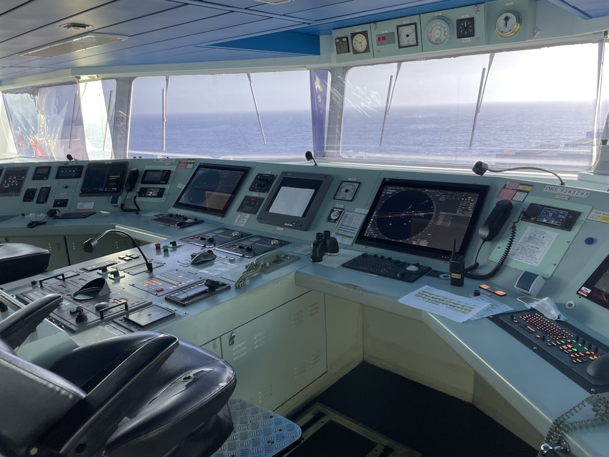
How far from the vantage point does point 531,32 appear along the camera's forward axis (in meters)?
2.93

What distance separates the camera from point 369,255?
2180 mm

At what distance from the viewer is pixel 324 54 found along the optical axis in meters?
3.95

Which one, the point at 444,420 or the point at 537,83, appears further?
the point at 537,83

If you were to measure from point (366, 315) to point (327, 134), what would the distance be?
333 cm

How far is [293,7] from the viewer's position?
2.36 meters

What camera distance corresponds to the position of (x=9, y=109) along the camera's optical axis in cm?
770

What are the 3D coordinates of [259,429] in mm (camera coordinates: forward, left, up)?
(1662, 171, -768)

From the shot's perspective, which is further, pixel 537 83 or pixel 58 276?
pixel 537 83

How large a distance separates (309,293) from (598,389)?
1300 millimetres

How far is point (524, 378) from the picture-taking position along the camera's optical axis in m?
1.13

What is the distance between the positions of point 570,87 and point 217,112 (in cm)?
2012

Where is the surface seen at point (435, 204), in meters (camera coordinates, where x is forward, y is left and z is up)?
(2.13, -0.64, 0.12)

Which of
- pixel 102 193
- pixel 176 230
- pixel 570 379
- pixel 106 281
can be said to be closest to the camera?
pixel 570 379

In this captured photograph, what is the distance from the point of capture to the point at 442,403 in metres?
2.36

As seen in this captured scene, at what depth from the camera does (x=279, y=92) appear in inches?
728

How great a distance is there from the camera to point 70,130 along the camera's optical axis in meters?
6.75

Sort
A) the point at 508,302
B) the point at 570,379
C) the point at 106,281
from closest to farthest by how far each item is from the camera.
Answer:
the point at 570,379 < the point at 508,302 < the point at 106,281

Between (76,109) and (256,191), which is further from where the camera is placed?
(76,109)

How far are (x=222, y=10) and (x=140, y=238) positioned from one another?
5.06ft

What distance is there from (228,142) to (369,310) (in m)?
38.2

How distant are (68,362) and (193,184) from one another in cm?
221

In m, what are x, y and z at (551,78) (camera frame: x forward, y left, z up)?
(5.08, -2.88, 1.75)
